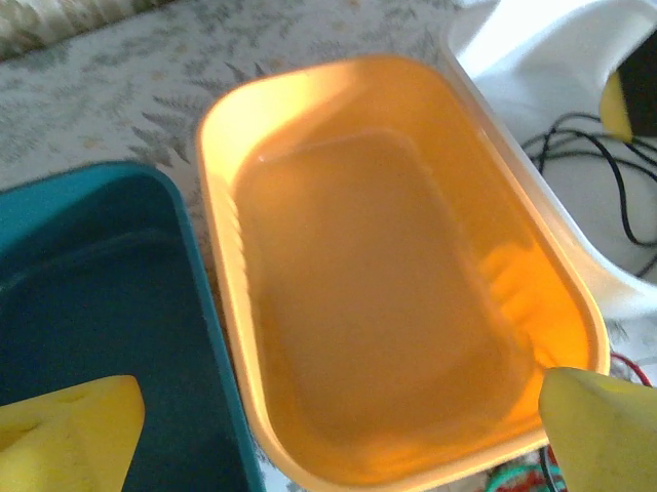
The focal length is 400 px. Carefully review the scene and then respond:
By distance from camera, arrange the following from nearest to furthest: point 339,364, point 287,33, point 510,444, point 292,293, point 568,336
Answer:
point 510,444 < point 568,336 < point 339,364 < point 292,293 < point 287,33

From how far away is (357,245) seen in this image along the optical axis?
10.62 inches

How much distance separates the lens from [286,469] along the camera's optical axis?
155mm

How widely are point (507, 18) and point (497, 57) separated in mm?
33

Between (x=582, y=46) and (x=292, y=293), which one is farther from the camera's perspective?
(x=582, y=46)

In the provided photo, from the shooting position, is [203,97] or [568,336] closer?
[568,336]

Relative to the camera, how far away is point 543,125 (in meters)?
0.316

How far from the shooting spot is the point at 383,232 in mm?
274

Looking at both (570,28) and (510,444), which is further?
(570,28)

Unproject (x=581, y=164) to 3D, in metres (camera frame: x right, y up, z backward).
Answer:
(0.187, 0.062, -0.297)

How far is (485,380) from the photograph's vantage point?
226 millimetres

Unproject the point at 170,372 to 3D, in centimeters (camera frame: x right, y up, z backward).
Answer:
(-9.5, -7.4, -23.4)

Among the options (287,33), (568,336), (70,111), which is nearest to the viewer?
(568,336)

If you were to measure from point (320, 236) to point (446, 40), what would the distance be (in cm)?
15.9

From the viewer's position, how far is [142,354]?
240 millimetres

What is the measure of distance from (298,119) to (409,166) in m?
0.091

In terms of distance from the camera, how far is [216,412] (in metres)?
0.223

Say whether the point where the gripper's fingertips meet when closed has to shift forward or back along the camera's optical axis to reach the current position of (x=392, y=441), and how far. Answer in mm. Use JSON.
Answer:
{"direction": "forward", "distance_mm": 119}

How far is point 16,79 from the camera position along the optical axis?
1.205 feet

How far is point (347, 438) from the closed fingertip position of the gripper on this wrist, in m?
0.138

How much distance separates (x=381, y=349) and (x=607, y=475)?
0.167 m

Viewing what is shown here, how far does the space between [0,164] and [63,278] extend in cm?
13.4

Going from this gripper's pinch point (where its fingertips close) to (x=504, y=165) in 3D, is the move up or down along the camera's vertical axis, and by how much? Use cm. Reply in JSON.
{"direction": "up", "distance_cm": 7.9}

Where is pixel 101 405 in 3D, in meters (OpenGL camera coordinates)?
(-0.047, -0.032, -0.081)

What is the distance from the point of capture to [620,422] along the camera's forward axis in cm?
6.8

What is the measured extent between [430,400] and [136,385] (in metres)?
0.172

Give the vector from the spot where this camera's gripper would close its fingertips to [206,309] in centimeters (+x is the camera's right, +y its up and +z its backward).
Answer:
(-5.9, 0.6, -9.0)
